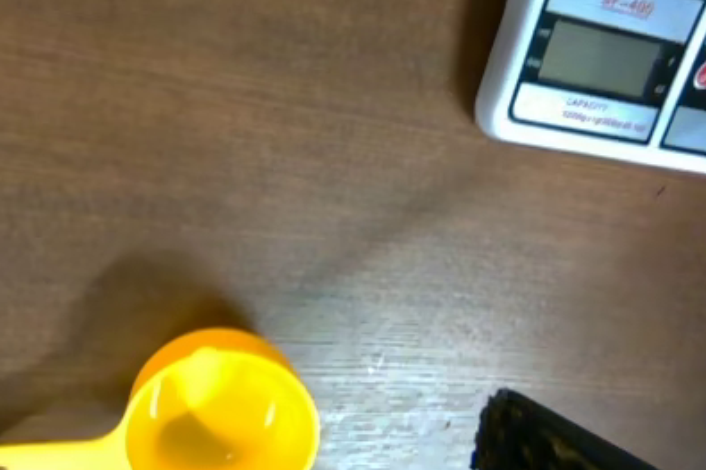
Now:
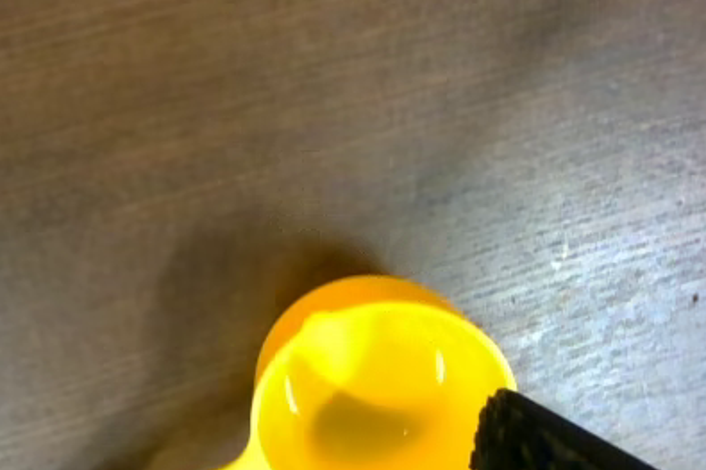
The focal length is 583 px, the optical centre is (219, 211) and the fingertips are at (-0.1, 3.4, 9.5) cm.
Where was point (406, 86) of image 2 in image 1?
[321, 208]
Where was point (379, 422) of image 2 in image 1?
[212, 444]
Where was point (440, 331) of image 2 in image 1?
[281, 390]
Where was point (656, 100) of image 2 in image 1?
[470, 281]
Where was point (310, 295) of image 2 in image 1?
[202, 332]
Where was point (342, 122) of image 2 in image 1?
[269, 216]
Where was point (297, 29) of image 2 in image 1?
[265, 139]
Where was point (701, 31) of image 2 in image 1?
[510, 247]
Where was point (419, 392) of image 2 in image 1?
[248, 430]
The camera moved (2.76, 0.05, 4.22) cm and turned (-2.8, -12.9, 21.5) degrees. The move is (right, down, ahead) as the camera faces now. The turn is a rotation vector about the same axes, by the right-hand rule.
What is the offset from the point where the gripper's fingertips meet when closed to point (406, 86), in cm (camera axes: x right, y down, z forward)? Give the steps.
In image 1: (321, 208)
Lens distortion: small
Corrected for the turn = (321, 208) rotated by (2.8, 12.9, -21.5) degrees = (447, 113)
Disparity in x = 447 - 406 = 41 px
Pixels from centre = 447 - 219 = 228 px
Depth = (focal length × move right - pixels from centre × move ahead) / disparity = (583 × 2.76 - 228 × 4.22) / 41 = (1609.08 - 962.16) / 41 = 646.92 / 41 = 15.8 cm
Right of the camera = (x - centre x) × depth / focal length = (406 - 219) × 15.8 / 583 = 5.1 cm
Down from the camera = (y - centre y) × depth / focal length = (86 - 211) × 15.8 / 583 = -3.4 cm
From the fingertips = (right, down, depth) - fingertips = (5.1, -3.4, 15.8) - (-0.1, 3.4, 9.5) = (5.2, -6.8, 6.3) cm
Between the fingers? no
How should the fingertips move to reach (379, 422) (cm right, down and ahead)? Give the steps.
In image 1: (212, 444)
Lens distortion: small
Corrected for the turn = (212, 444) rotated by (2.8, 12.9, -21.5) degrees = (425, 382)
Disparity in x = 425 - 379 = 46 px
Pixels from centre = 425 - 219 = 206 px
Depth = (focal length × move right - pixels from centre × move ahead) / disparity = (583 × 2.76 - 206 × 4.22) / 46 = (1609.08 - 869.32) / 46 = 739.76 / 46 = 16.1 cm
Right of the camera = (x - centre x) × depth / focal length = (379 - 219) × 16.1 / 583 = 4.4 cm
Down from the camera = (y - centre y) × depth / focal length = (422 - 211) × 16.1 / 583 = 5.8 cm
From the fingertips = (right, down, depth) - fingertips = (4.4, 5.8, 16.1) - (-0.1, 3.4, 9.5) = (4.5, 2.4, 6.6) cm
Between the fingers? no
